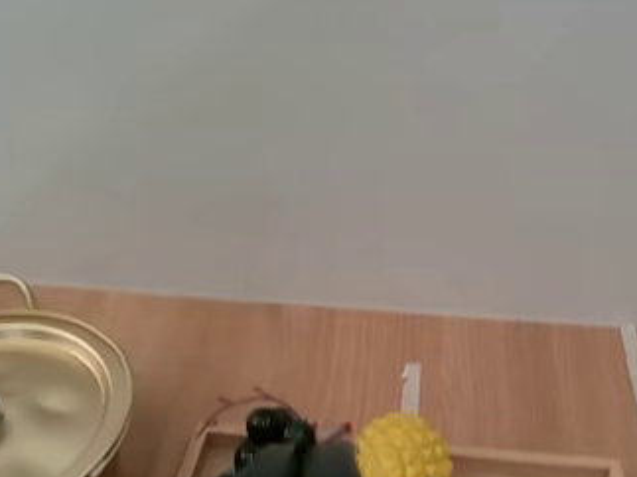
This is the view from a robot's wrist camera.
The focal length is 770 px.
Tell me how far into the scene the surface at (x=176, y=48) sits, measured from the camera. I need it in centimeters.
approximately 50.2 centimeters

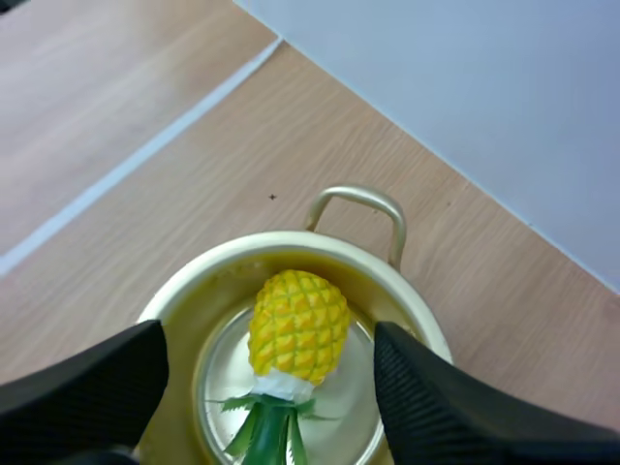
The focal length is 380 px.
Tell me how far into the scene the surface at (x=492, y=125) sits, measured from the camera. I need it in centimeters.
approximately 23.8 centimeters

